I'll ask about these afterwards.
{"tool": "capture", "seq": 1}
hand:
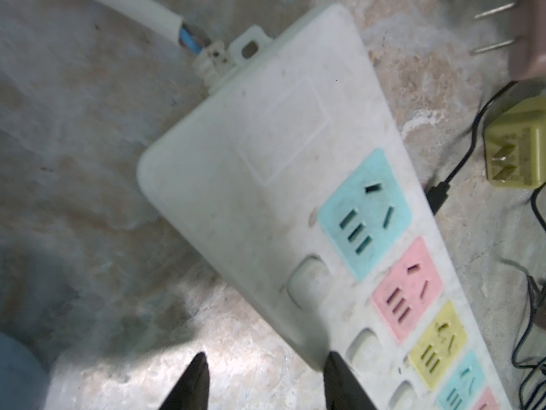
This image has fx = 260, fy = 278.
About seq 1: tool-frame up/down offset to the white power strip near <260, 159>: up: 0.068 m
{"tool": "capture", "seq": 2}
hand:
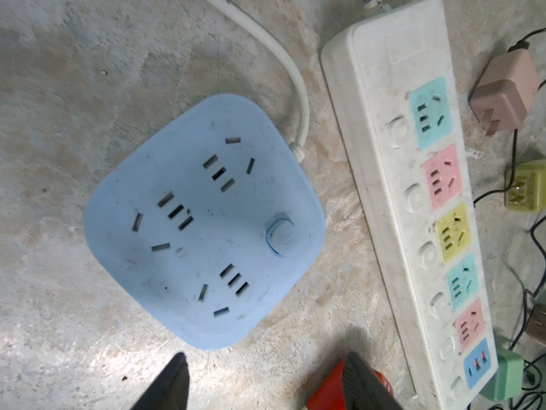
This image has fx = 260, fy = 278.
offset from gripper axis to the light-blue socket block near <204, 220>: left: 0.027 m, then up: 0.033 m
